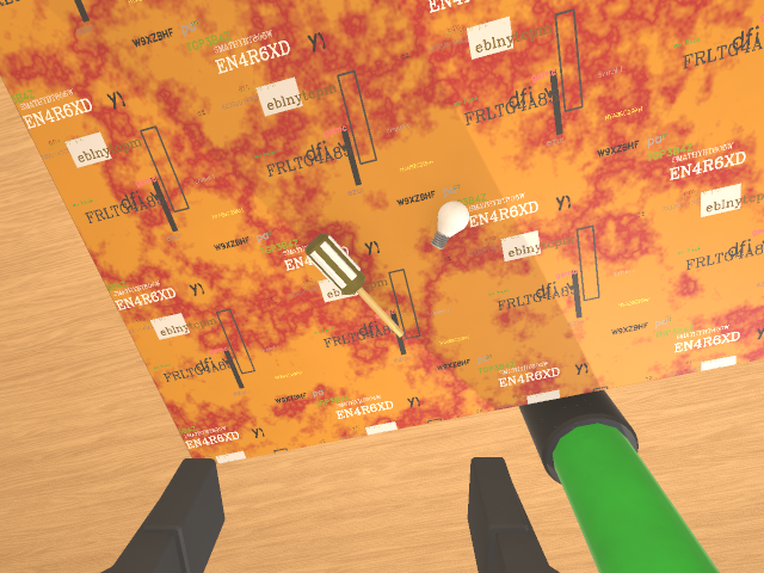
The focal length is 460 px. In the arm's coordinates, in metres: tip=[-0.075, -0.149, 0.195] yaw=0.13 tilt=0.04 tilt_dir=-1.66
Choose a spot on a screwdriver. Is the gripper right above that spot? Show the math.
Screwdriver: pixel (344, 272)
Spot straight below the gripper: (377, 219)
Offset right in the image ≈ -0.026 m
Offset up in the image ≈ -0.038 m
Image right, in the arm's axes = (cos(yaw), sin(yaw)) = (cos(0.13), sin(0.13)) = (0.992, 0.130)
Image up, in the arm's axes = (-sin(yaw), cos(yaw)) = (-0.130, 0.992)
Move = offset right × image right + offset up × image up = -0.026 × (0.992, 0.130) + (-0.038) × (-0.130, 0.992) = (-0.021, -0.041) m
Goal = tip + move = (-0.075, -0.149) + (-0.021, -0.041) = (-0.096, -0.190) m
Distance to move = √((-0.021)² + (-0.041)²) = 0.046 m
Lined up (within 0.02 m)? 0.046 ≥ 0.02, so no
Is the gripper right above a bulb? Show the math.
Bulb: pixel (450, 222)
Spot straight below the gripper: (377, 219)
Offset right in the image ≈ 0.057 m
Offset up in the image ≈ 0.003 m
Image right, in the arm's axes = (cos(yaw), sin(yaw)) = (cos(0.13), sin(0.13)) = (0.992, 0.130)
Image up, in the arm's axes = (-sin(yaw), cos(yaw)) = (-0.130, 0.992)
Move = offset right × image right + offset up × image up = 0.057 × (0.992, 0.130) + 0.003 × (-0.130, 0.992) = (0.056, 0.010) m
Goal = tip + move = (-0.075, -0.149) + (0.056, 0.010) = (-0.019, -0.139) m
Distance to move = √(0.056² + 0.010²) = 0.057 m
Lined up (within 0.02 m)? 0.057 ≥ 0.02, so no
